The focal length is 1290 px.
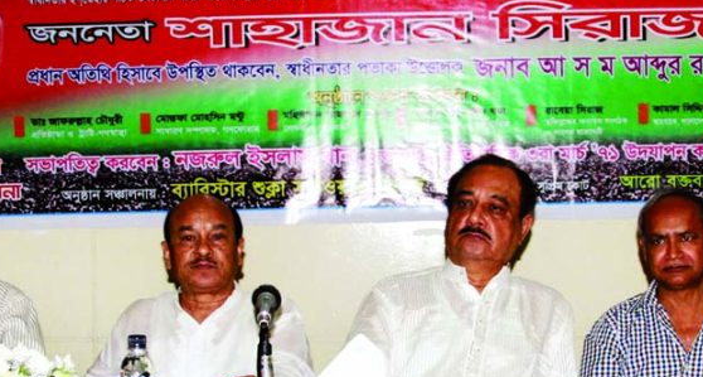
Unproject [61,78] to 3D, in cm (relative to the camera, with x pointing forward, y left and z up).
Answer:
(507, 114, 43)

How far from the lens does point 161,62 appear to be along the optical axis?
198 inches

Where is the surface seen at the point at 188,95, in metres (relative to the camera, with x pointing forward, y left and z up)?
(5.02, 0.63, 0.36)

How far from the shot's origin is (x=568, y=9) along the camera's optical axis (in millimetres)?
4962

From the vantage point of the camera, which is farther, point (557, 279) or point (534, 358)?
point (557, 279)

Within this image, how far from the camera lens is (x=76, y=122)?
16.6 ft

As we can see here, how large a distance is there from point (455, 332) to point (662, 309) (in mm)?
690

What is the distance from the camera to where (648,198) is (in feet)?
16.2

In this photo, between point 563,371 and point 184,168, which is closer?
point 563,371

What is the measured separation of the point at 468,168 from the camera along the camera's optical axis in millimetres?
4505

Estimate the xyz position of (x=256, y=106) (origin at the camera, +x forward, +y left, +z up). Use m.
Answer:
(5.01, 0.37, 0.32)

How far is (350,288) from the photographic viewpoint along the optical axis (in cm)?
506

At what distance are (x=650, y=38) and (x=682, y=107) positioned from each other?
0.29 m

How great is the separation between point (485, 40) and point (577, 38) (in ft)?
1.17

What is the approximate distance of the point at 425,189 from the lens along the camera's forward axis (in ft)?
16.4

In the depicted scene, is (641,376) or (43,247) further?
(43,247)

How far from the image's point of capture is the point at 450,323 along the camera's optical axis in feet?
14.1

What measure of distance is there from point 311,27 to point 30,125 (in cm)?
116

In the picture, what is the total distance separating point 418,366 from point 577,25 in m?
1.54

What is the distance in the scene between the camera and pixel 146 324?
14.5 feet

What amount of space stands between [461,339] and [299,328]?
0.56 metres
